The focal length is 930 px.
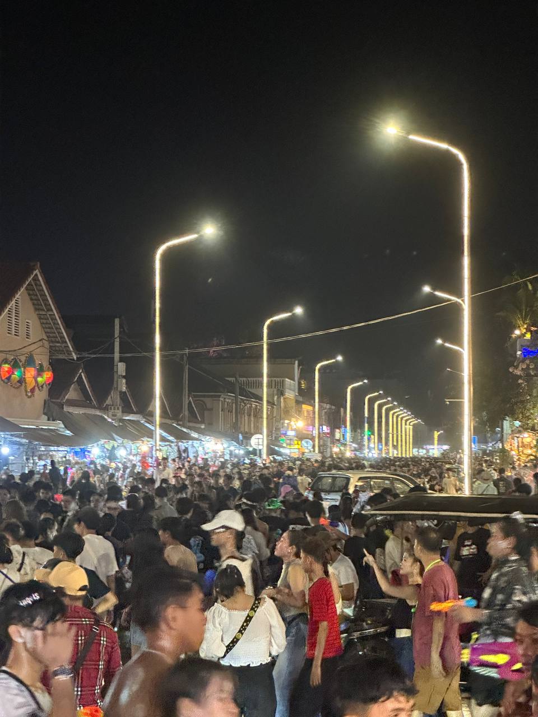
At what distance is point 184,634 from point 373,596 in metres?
5.41

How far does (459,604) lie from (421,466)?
44.1 metres

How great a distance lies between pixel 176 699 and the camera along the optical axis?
11.0ft

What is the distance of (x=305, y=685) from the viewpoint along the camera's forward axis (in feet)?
22.7

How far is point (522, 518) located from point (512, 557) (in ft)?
4.19

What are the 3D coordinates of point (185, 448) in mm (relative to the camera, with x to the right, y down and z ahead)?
(-4172, 4507, 46531)

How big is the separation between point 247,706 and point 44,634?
2.45 m

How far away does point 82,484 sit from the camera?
1794cm

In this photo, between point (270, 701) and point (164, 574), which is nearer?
point (164, 574)

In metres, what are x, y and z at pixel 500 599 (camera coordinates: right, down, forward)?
(1.54, 1.60, 6.23)

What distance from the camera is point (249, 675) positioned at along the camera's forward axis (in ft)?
20.3

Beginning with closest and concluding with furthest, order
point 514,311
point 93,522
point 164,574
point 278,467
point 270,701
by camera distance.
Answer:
1. point 164,574
2. point 270,701
3. point 93,522
4. point 278,467
5. point 514,311

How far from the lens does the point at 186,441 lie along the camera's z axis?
46781 mm

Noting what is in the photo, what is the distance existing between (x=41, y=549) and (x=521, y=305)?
129 ft

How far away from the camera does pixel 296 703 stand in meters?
6.89

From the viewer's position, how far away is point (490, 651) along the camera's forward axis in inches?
232

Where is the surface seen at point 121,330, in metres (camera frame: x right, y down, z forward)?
(-8.32, -1.59, 52.62)

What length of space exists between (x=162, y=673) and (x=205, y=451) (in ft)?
160

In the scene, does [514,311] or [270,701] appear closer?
[270,701]

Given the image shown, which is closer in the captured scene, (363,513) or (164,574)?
(164,574)

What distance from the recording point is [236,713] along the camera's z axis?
10.8 ft

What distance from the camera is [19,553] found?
8.20 m

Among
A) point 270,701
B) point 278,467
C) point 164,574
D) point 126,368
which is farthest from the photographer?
point 126,368
